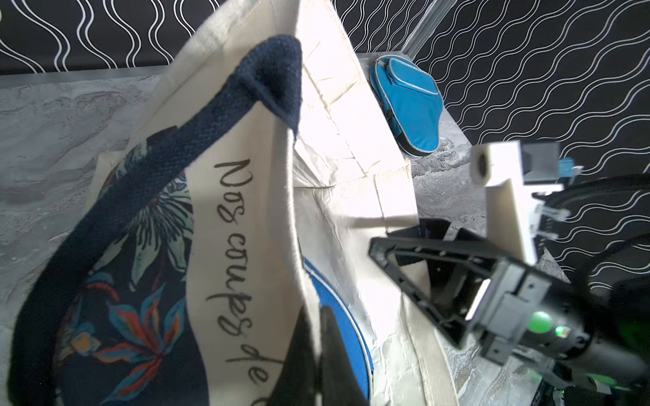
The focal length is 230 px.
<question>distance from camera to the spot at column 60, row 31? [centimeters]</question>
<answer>It's 29.8 centimeters away.</answer>
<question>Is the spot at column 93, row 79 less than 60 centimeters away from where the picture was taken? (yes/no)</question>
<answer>Yes</answer>
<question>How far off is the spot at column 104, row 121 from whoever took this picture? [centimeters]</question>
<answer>Looks like 30.0 centimeters.</answer>
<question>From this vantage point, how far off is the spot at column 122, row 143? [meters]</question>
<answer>Around 0.298 meters.</answer>
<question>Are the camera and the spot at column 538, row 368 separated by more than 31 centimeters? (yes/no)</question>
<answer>No</answer>
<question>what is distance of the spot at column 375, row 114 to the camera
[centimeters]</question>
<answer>The depth is 20.6 centimeters.</answer>
